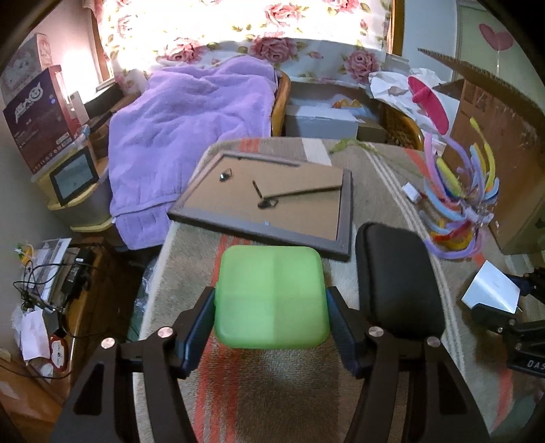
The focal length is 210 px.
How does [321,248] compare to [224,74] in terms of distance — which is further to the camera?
[224,74]

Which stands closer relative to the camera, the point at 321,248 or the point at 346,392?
the point at 346,392

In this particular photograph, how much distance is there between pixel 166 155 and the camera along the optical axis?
48.8 cm

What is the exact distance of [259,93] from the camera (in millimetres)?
512

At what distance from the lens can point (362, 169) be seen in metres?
0.259

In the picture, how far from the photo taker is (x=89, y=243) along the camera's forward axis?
46.8 cm

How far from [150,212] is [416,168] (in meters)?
0.600

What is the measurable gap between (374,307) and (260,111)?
0.533 metres

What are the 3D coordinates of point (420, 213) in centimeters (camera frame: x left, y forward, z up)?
(-18.7, 20.7, 2.7)

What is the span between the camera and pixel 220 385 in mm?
111

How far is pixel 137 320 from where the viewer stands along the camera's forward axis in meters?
0.547

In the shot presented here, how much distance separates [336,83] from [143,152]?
839 millimetres

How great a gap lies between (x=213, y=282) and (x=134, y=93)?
1.084 meters

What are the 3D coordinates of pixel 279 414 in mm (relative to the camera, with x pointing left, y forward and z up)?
(-7, 99, -116)

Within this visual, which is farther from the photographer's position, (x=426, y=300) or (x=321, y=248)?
(x=321, y=248)

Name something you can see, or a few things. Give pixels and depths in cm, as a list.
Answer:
- rug (273,385): 11.2 cm
- green box (271,295): 10.6 cm

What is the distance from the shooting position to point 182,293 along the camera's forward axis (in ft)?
0.499

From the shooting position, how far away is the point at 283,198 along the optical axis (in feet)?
0.682
